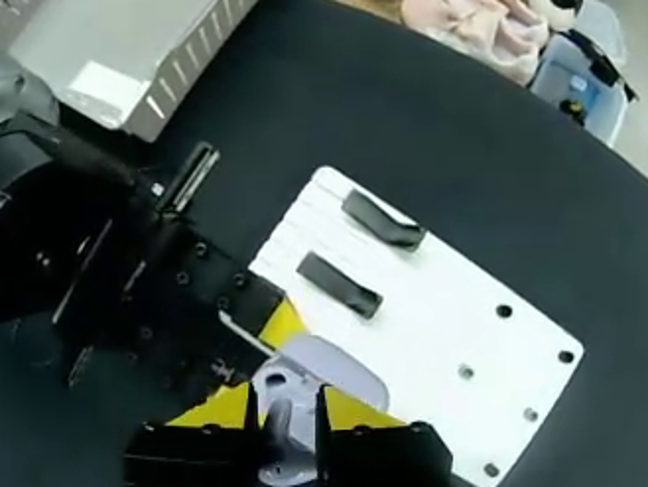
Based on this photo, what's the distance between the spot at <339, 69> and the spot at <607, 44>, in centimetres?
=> 144.6 centimetres
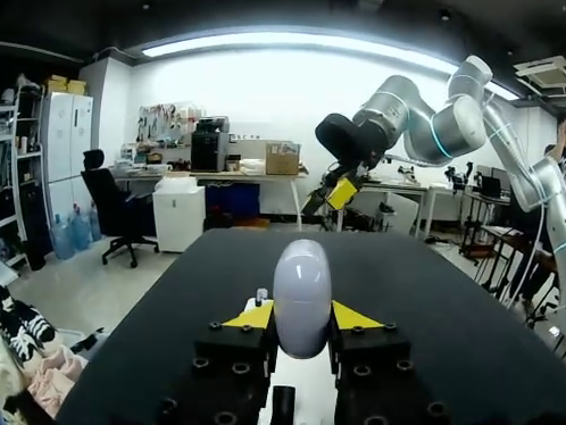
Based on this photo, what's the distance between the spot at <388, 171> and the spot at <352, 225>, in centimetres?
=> 79.8 centimetres
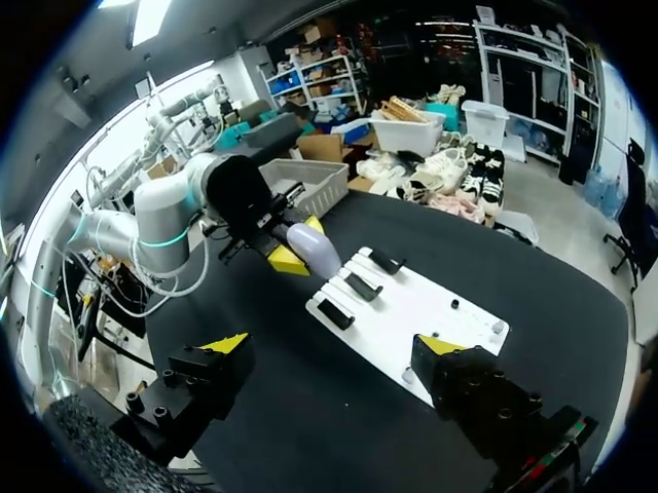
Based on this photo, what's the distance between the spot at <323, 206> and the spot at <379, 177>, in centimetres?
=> 57.4 centimetres
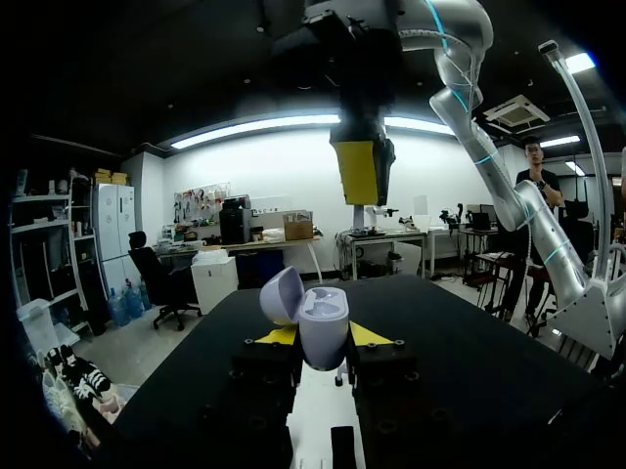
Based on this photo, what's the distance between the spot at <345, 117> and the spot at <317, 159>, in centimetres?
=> 315.0 centimetres
